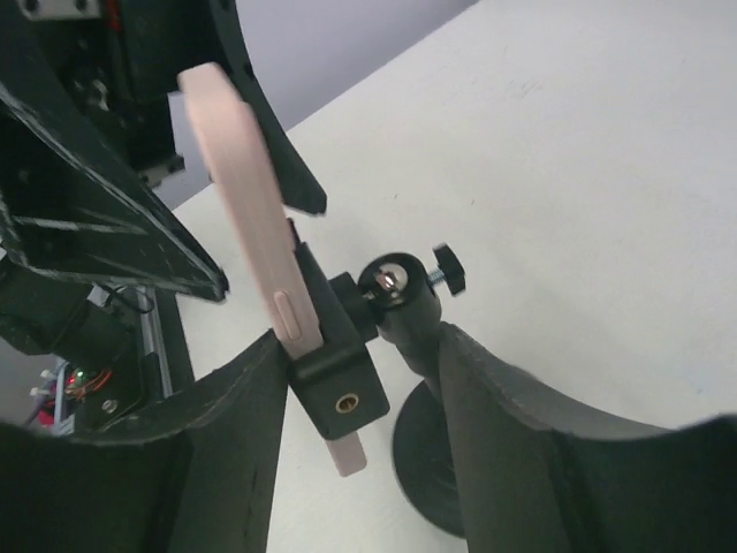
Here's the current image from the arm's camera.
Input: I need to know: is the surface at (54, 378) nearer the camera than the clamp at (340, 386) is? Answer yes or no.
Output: No.
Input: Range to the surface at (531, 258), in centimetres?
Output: The depth is 36.4 centimetres.
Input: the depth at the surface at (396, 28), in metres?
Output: The surface at (396, 28) sits about 0.756 metres away.
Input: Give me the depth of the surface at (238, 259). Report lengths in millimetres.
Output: Somewhere near 530 millimetres.
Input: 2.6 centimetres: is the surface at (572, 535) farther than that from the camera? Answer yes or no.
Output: Yes.
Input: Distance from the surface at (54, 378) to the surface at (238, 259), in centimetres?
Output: Looks like 25.6 centimetres.
